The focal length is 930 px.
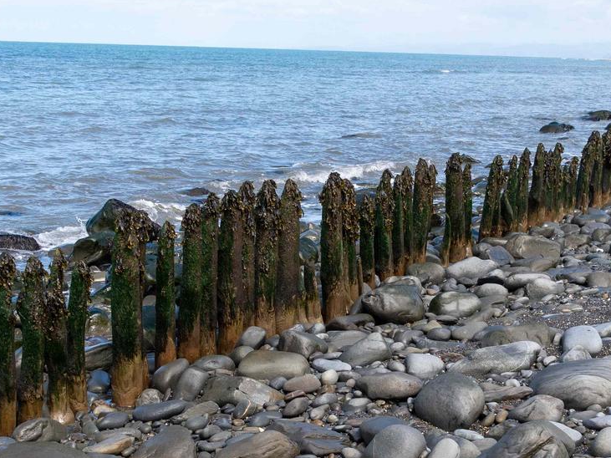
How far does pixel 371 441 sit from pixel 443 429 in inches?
26.6

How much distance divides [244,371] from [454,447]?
2.63 m

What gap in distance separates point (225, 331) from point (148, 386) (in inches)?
37.8

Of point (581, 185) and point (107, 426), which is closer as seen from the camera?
point (107, 426)

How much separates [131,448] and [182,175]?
16015mm

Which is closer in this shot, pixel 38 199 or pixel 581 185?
pixel 581 185

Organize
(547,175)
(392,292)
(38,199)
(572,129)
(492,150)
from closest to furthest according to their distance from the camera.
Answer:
(392,292)
(547,175)
(38,199)
(492,150)
(572,129)

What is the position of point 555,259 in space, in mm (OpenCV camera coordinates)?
(3196, 395, 11848)

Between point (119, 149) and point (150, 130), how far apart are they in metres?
5.69

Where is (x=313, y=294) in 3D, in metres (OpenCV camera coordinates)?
(0.09, 0.67, 9.39)

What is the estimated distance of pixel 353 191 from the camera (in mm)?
9895

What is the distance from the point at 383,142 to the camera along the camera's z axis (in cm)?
3013

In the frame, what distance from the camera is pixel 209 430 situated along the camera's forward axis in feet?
22.2

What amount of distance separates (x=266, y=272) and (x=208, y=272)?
0.67 metres

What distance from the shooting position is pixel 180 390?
7.57m

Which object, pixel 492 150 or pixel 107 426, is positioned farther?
pixel 492 150

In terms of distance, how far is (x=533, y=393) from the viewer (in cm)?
657

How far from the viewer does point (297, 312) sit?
30.0ft

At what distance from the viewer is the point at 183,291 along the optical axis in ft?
26.9

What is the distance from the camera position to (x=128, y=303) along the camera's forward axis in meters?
7.38

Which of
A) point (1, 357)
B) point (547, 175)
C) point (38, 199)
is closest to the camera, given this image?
point (1, 357)

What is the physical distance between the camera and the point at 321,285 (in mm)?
9537

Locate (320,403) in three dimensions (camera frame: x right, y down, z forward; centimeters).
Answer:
(12, 134, 709)
